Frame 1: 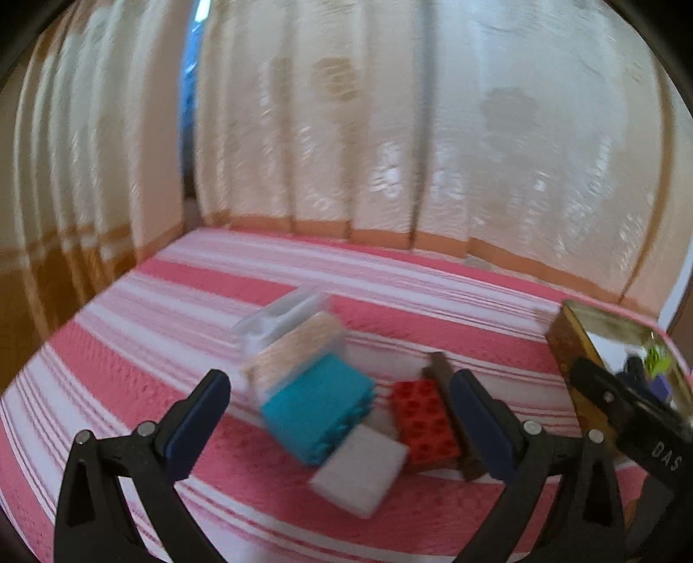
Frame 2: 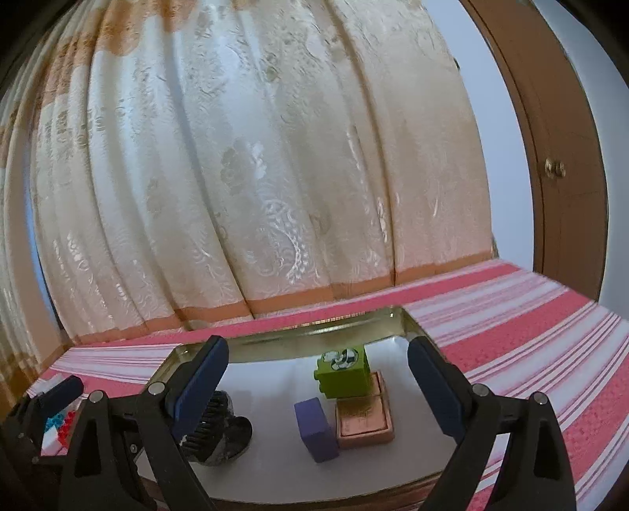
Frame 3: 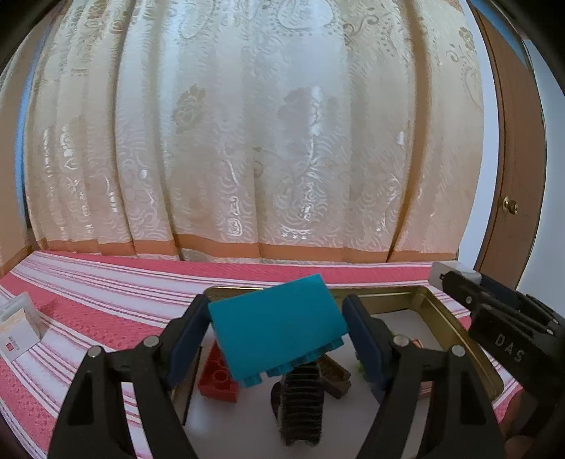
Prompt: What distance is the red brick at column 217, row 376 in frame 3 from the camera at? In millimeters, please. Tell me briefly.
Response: About 149 millimeters from the camera.

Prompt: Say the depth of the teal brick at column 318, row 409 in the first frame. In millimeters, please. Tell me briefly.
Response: Approximately 137 millimeters.

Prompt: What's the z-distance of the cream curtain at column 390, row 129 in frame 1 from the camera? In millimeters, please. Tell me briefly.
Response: Approximately 296 millimeters.

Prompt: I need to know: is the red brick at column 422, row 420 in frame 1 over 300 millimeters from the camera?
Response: nope

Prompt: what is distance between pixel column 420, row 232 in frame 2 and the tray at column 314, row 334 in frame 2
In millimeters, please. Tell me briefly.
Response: About 264 millimeters.

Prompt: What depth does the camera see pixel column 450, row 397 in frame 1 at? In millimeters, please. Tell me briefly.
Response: That's 101 millimeters.

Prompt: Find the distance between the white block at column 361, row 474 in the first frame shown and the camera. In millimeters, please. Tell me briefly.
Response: Somewhere near 116 millimeters.

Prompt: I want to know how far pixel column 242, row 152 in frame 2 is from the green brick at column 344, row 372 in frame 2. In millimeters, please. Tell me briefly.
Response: About 341 millimeters apart.

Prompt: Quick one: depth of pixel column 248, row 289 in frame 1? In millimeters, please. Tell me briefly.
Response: I'd estimate 288 millimeters.

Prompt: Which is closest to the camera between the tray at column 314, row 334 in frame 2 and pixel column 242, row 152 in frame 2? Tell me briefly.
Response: That's the tray at column 314, row 334 in frame 2.

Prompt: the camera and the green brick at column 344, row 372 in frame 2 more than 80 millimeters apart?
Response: yep

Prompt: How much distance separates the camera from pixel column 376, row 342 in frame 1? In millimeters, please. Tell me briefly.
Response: The depth is 232 millimeters.

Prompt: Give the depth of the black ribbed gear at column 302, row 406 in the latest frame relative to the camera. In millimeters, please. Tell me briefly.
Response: About 112 millimeters.

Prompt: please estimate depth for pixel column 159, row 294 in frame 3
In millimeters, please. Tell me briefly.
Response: Around 274 millimeters.

